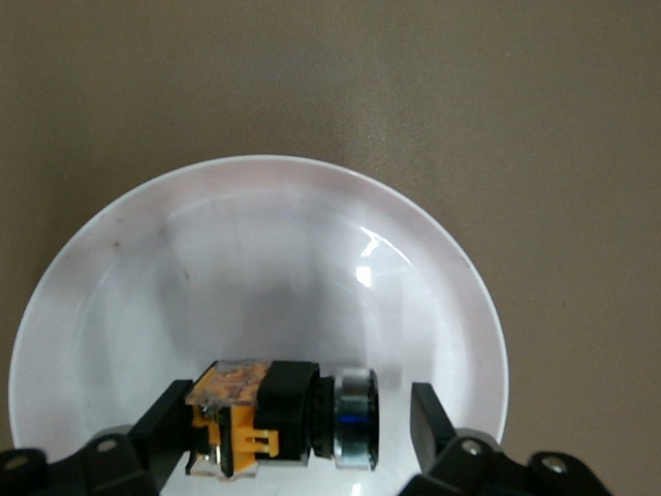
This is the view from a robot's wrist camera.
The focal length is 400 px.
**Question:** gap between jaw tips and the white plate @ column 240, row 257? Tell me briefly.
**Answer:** The white plate @ column 240, row 257 is located 6.2 cm from the end effector's fingertips.

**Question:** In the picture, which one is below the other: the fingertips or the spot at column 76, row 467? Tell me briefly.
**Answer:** The spot at column 76, row 467 appears below the fingertips in the picture.

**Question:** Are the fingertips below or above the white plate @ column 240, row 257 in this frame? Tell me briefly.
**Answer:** The fingertips appear below the white plate @ column 240, row 257 in the frame.

